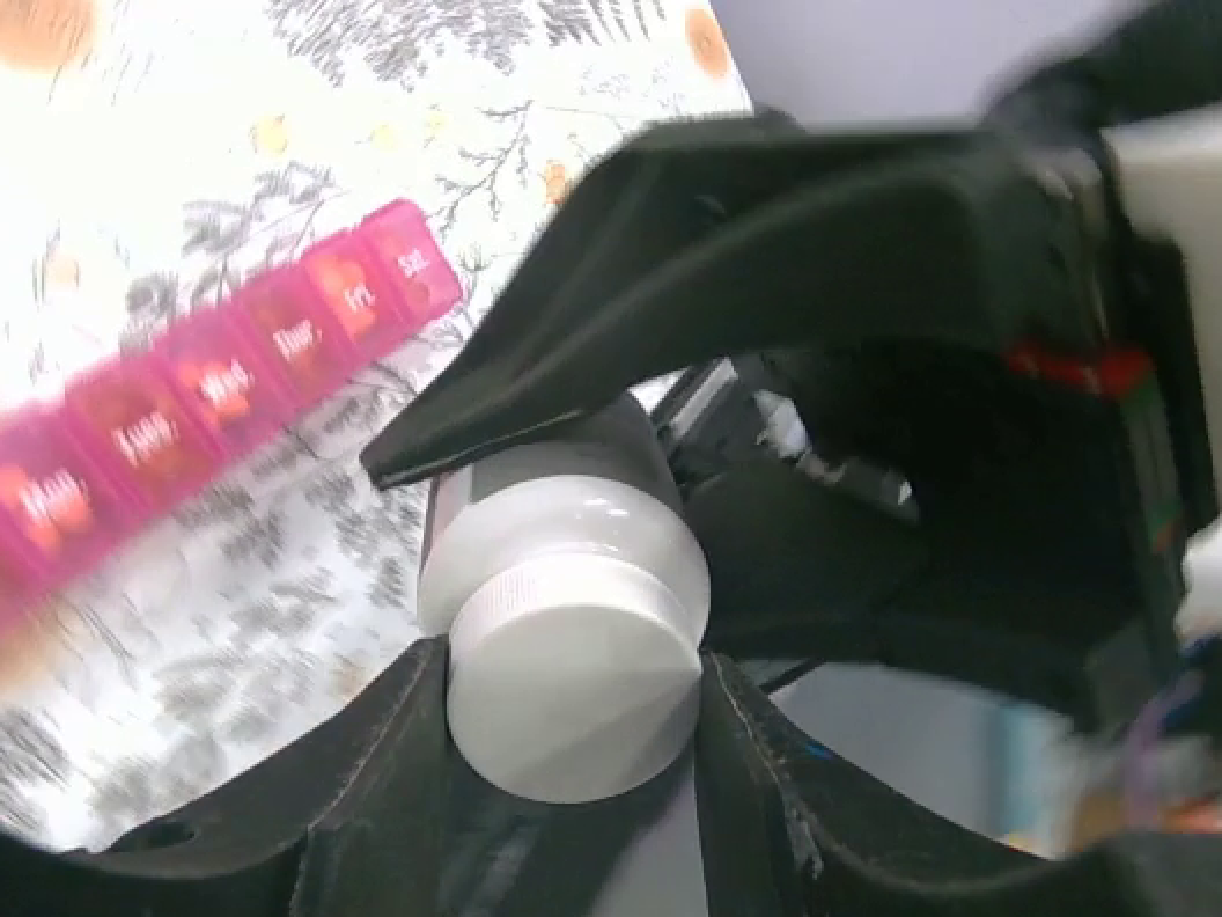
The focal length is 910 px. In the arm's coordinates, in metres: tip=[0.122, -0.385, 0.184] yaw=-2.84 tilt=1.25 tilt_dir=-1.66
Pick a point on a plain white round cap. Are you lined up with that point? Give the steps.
Plain white round cap: pixel (572, 670)
Going straight down, the gripper lands at: (575, 673)
Offset right in the picture ≈ -0.015 m
Offset up in the picture ≈ -0.001 m
Picture right, in the arm's axes = (cos(yaw), sin(yaw)) = (cos(-2.84), sin(-2.84)) = (-0.955, -0.297)
Picture up, in the arm's axes = (-sin(yaw), cos(yaw)) = (0.297, -0.955)
Move = offset right × picture right + offset up × picture up = -0.015 × (-0.955, -0.297) + (-0.001) × (0.297, -0.955) = (0.014, 0.005) m
Target = tip + move = (0.122, -0.385) + (0.014, 0.005) = (0.136, -0.380) m
Distance to move = √(0.014² + 0.005²) = 0.015 m
Lined up (within 0.02 m)? 0.015 < 0.02, so yes
